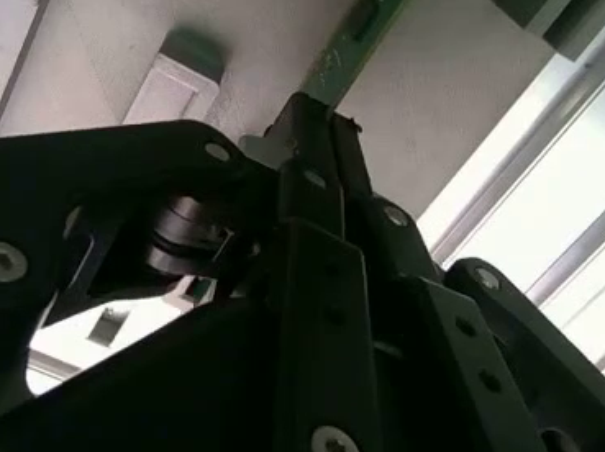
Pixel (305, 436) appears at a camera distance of 7 centimetres.
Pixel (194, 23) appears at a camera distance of 16 centimetres.
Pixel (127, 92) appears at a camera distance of 17 centimetres.
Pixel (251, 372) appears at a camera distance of 8 centimetres.
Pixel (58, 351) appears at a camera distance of 23 centimetres.
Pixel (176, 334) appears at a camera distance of 8 centimetres.
